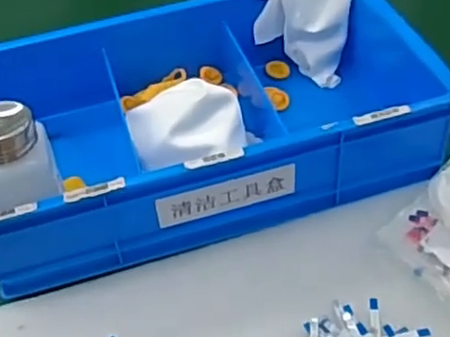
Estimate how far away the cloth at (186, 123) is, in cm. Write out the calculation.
Edge pixels: (130, 136), (241, 111)
Real size ~ 8.9 cm
Apparent size = sqrt((241 - 130)**2 + (136 - 111)**2) = 114 px
Focal length ~ 660 px
Distance = focal length * real size / apparent size = 660 * 8.9 / 114 = 51.5 cm
